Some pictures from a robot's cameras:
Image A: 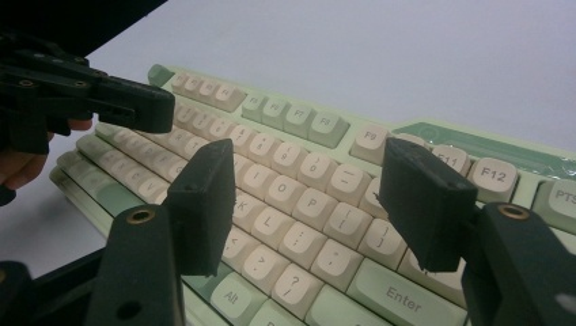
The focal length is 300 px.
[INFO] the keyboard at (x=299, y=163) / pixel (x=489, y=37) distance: 20 centimeters
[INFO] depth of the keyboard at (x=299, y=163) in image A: 16 centimeters
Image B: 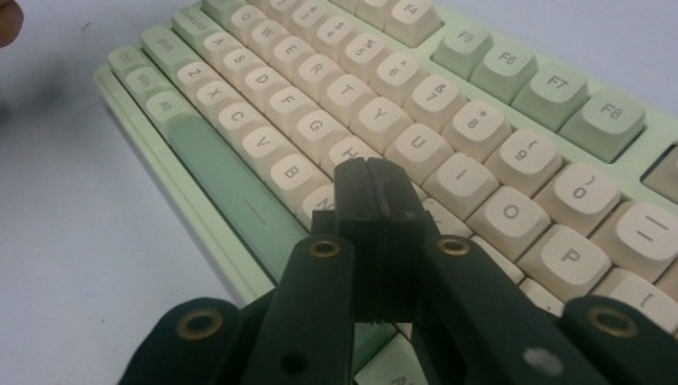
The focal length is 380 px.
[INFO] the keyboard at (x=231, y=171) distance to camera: 14 centimeters
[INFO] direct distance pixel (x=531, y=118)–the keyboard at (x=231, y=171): 11 centimeters
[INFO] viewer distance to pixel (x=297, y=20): 17 centimeters
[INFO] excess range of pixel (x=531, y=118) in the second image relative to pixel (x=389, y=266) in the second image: 5 centimeters
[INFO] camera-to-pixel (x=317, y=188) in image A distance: 15 centimeters
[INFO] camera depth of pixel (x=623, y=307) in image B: 6 centimeters
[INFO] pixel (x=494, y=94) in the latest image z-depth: 14 centimeters
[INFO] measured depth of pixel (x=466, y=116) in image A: 19 centimeters
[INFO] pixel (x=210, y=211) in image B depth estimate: 14 centimeters
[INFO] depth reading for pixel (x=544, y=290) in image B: 10 centimeters
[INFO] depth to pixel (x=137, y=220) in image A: 7 centimeters
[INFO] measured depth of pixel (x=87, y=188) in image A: 20 centimeters
